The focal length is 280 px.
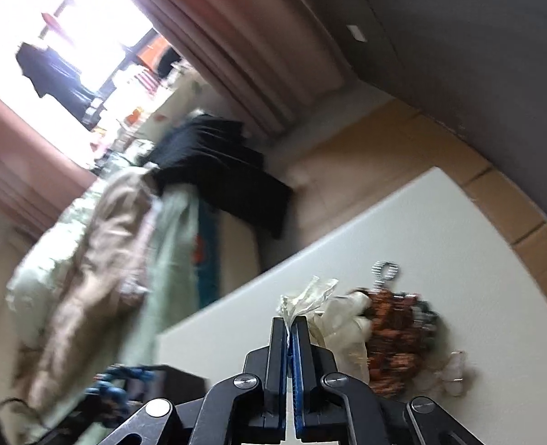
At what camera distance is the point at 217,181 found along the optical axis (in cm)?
90.2

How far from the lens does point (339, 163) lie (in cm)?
112.3

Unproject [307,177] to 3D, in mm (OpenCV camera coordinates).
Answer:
(147, -199, 1214)

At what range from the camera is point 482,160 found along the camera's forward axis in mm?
679

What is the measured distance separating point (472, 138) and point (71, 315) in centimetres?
138.2

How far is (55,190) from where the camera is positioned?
5.265 feet

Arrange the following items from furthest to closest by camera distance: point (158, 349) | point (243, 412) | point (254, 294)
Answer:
1. point (158, 349)
2. point (254, 294)
3. point (243, 412)

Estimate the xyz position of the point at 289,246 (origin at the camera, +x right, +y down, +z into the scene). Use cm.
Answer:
(5.8, 8.7, 102.2)

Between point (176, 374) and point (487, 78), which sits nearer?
point (176, 374)

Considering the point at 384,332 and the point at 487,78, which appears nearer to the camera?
the point at 384,332

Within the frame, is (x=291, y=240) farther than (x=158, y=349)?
Yes

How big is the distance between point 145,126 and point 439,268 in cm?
180.1

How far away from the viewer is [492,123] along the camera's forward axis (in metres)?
0.531

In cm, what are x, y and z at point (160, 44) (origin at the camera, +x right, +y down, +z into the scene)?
(-94.3, -151.1, 186.8)

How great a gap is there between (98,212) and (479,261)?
0.954 meters

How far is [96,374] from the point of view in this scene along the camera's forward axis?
1.547 feet

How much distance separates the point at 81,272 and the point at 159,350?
2.593 ft

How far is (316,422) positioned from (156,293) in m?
0.503

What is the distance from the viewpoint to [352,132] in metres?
1.207

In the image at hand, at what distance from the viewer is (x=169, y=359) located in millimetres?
340

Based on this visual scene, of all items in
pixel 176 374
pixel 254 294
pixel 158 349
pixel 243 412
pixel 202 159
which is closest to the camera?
pixel 243 412

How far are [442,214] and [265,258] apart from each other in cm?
88.4

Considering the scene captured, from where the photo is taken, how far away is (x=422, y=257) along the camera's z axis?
20.6 cm
